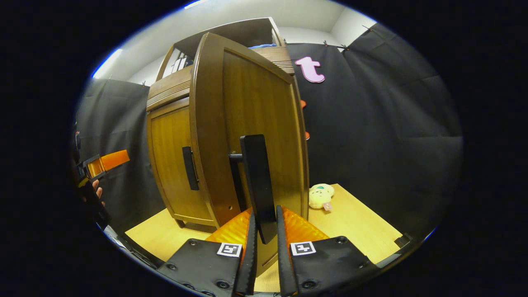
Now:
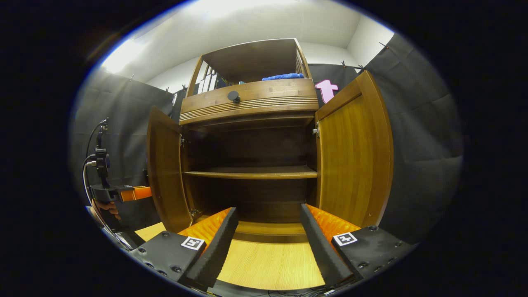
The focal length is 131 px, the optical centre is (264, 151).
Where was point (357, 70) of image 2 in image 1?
[340, 49]
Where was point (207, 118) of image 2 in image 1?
[172, 97]
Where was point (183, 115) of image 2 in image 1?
[150, 100]
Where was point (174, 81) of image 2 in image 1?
[152, 75]
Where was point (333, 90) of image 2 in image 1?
[315, 67]
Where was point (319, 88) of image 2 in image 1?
[299, 64]
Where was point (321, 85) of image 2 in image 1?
[301, 61]
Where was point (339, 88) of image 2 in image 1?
[321, 65]
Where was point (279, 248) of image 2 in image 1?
hidden
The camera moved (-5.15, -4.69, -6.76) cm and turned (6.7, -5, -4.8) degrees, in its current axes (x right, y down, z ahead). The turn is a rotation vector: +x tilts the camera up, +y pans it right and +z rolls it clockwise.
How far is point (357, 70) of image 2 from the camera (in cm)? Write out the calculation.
In image 1: (340, 49)
Lens distortion: too large to triangulate
Depth ~ 87.9 cm
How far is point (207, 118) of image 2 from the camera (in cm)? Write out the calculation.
In image 1: (172, 97)
Lens distortion: too large to triangulate
Depth ~ 43.8 cm
